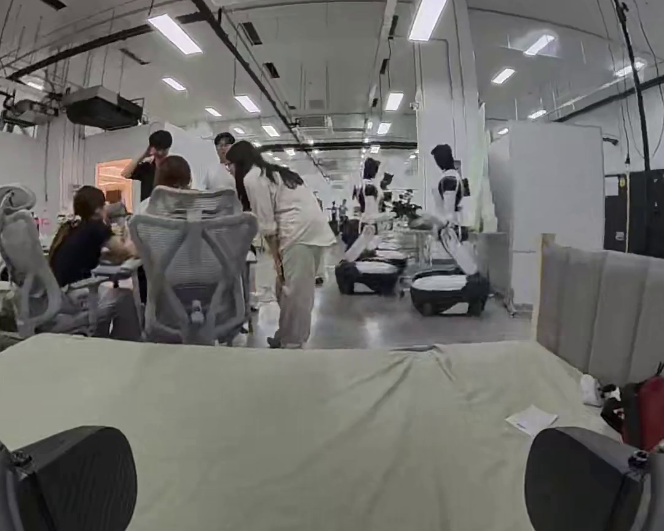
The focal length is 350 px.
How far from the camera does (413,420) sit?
710 millimetres

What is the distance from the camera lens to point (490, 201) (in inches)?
137.05

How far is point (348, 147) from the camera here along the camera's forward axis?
7501 millimetres

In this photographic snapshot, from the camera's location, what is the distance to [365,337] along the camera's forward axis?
258.7 centimetres

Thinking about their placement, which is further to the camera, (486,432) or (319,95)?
(319,95)

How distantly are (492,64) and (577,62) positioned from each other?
6.836ft

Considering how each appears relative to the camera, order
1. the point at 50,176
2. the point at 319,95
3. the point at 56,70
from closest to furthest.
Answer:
the point at 56,70 → the point at 50,176 → the point at 319,95

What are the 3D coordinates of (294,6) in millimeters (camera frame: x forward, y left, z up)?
(5347, 703, 4828)

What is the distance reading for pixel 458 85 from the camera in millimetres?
5336

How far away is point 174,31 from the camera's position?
350.3 centimetres

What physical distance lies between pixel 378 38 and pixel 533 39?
10.777 ft

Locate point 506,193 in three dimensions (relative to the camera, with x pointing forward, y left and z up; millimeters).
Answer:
(3054, -1676, 683)

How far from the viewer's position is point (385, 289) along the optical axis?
12.704 ft

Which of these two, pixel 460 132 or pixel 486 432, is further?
pixel 460 132

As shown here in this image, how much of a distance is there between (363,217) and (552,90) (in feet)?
20.989

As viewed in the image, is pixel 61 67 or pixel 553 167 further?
pixel 61 67

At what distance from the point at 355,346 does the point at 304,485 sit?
76.04 inches

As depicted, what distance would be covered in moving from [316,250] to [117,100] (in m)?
6.209

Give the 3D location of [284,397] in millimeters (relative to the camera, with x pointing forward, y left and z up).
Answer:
(826, 117, -329)

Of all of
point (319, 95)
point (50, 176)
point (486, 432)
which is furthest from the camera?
point (319, 95)

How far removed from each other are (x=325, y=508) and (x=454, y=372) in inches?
23.18

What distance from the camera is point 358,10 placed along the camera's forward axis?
5.413 metres

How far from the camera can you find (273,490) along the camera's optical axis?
0.503 meters
